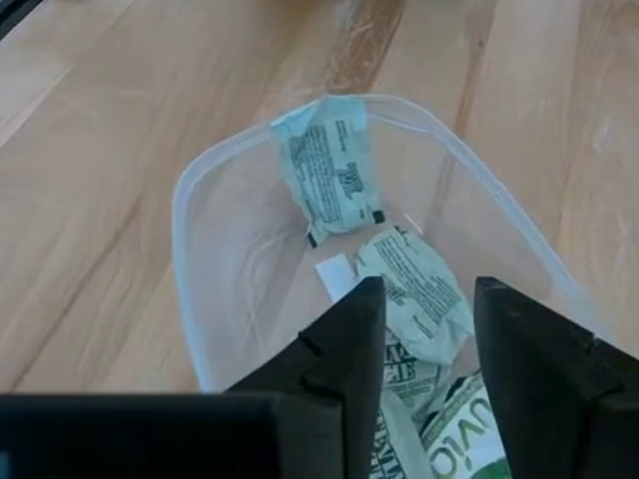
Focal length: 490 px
Input: how far ahead along the gripper direction is the pale green sachet @ <429, 308>
Give it in cm. Roughly is fine.
Output: Roughly 4 cm.
Input: Before grasping, in my camera's picture, do I need to go up or down to point straight at the pale green sachet @ <429, 308>?
Output: Down.
